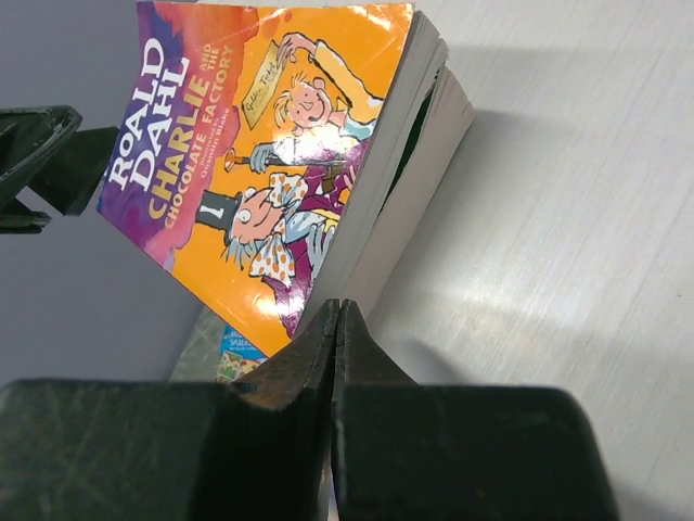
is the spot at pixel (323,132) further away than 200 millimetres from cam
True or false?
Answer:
False
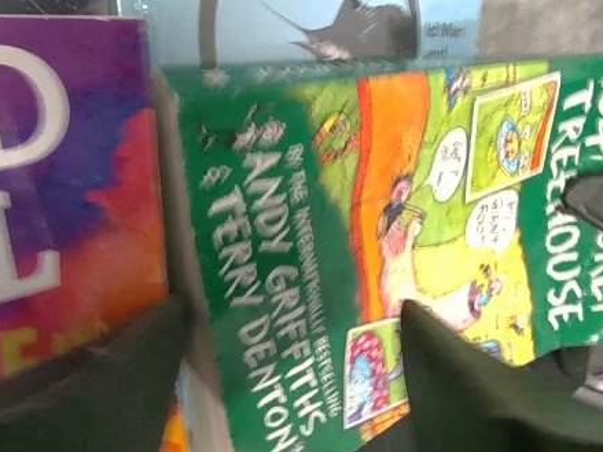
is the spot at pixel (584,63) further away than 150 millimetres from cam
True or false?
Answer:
True
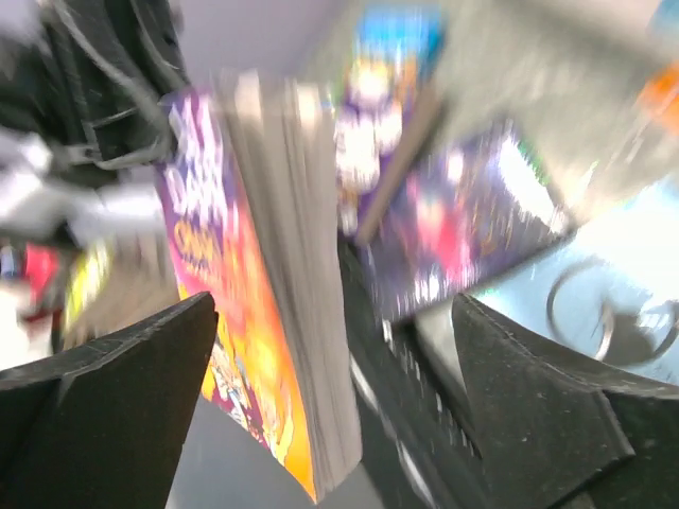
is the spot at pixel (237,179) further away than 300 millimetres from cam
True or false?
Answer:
False
